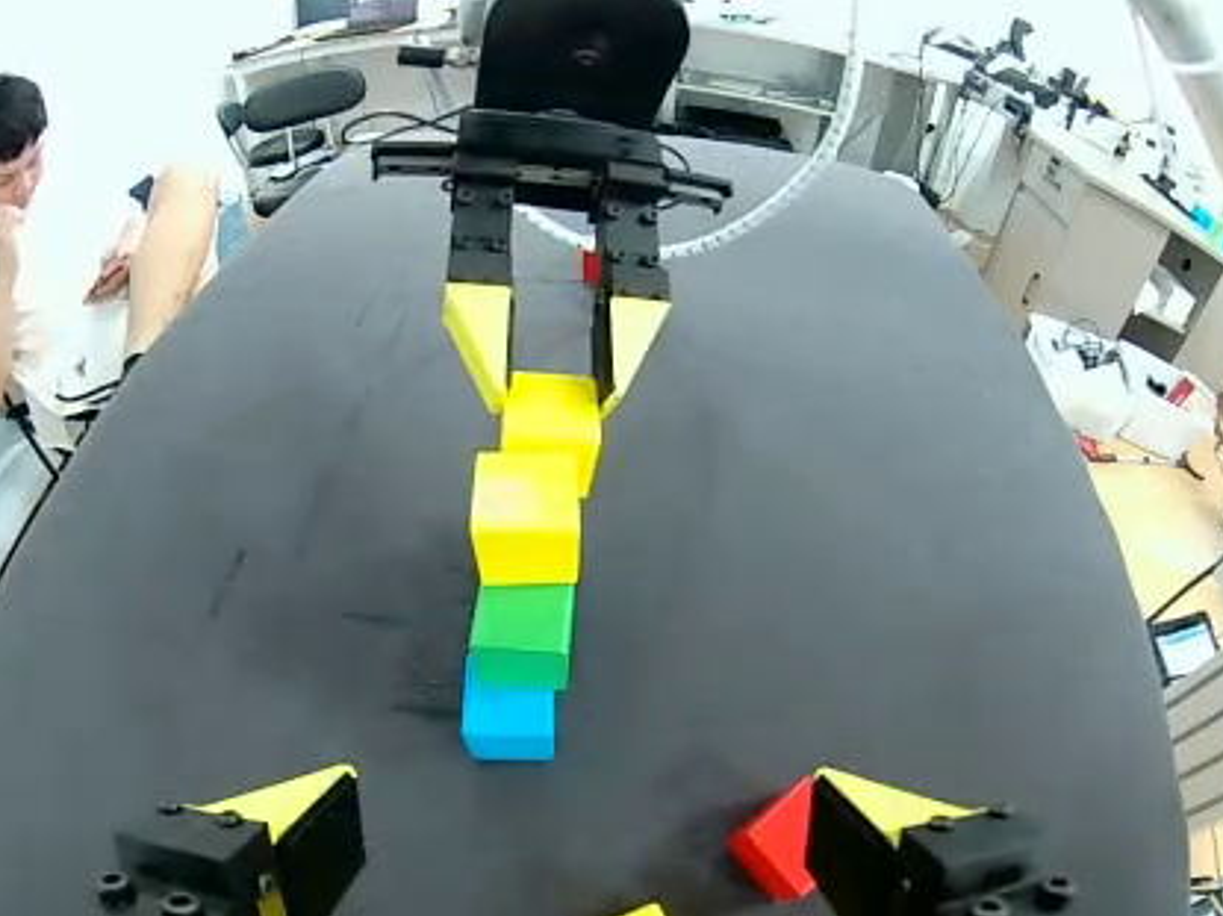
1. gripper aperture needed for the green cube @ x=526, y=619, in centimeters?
3.0 centimeters
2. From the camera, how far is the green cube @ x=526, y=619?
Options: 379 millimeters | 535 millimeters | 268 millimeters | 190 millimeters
190 millimeters
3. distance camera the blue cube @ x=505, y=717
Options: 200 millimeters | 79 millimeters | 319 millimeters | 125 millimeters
200 millimeters
